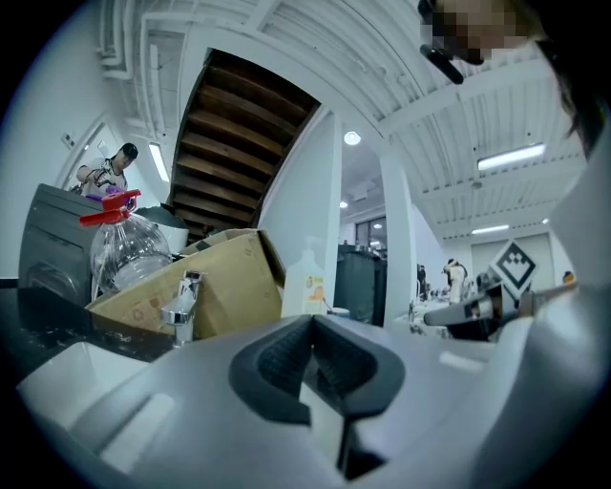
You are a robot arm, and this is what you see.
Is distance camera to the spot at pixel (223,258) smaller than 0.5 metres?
yes
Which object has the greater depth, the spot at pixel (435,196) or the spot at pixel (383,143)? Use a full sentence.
When the spot at pixel (435,196) and the spot at pixel (383,143) are compared by camera distance, the farther is the spot at pixel (435,196).
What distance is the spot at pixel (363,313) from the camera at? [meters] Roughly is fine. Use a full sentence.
Relative to the camera, the spot at pixel (363,313) sits at a depth of 1.0 metres.
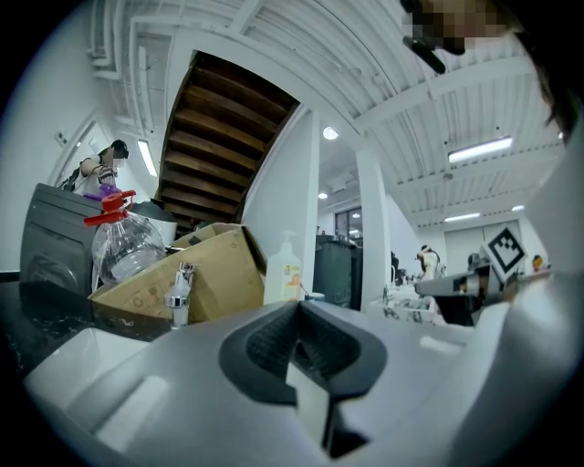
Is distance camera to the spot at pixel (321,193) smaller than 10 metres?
yes
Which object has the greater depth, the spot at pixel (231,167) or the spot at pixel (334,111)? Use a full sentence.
When the spot at pixel (231,167) and the spot at pixel (334,111) are compared by camera distance, the farther is the spot at pixel (231,167).
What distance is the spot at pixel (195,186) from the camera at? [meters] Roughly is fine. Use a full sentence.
Relative to the camera, the spot at pixel (195,186) sits at a depth of 1.6 metres.
